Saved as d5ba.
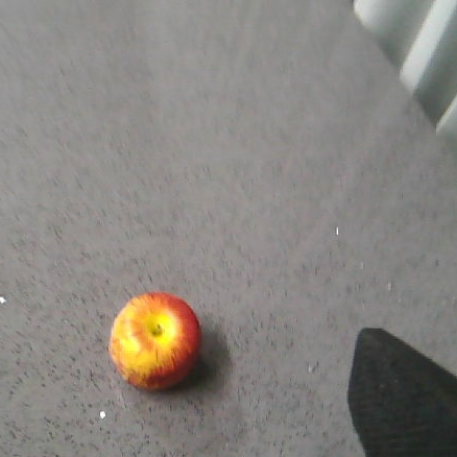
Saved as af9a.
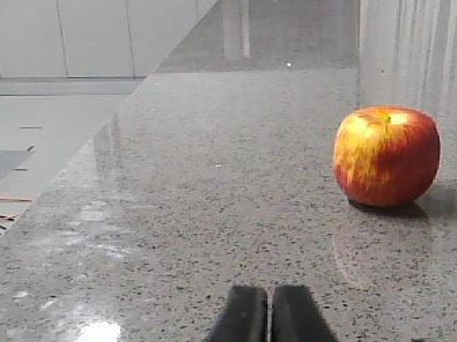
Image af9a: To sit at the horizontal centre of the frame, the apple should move left.
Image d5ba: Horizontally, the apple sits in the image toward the left.
